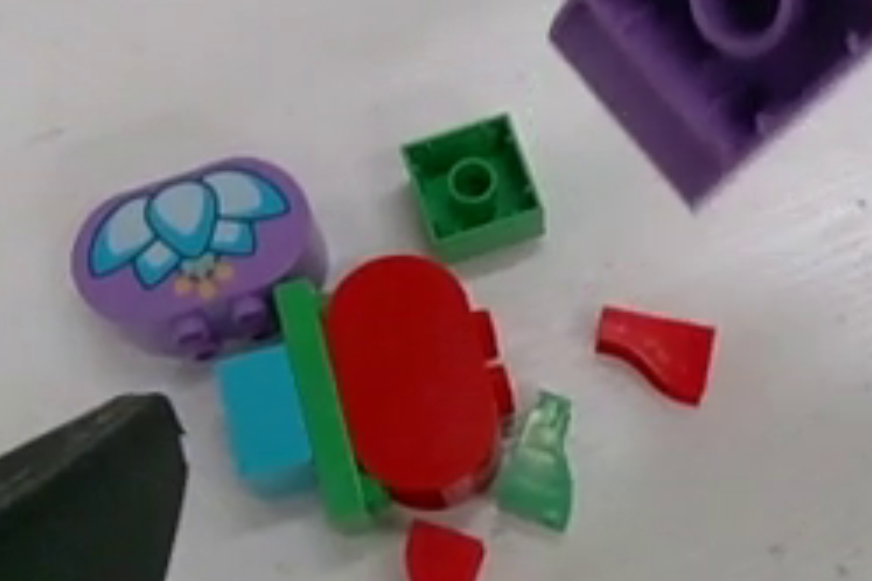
1. A point one quarter of the way from the green brick at pixel <467, 169> toward the purple lego at pixel <730, 8> lies on which side of the green brick at pixel <467, 169>, right or left?
right
2. If the image were flipped so that up becomes down, which side of the purple lego at pixel <730, 8> would the green brick at pixel <467, 169> be on, right or left?
left
3. Which of the green brick at pixel <467, 169> or the purple lego at pixel <730, 8> could the wrist camera touch with a shorter straight move?
the purple lego
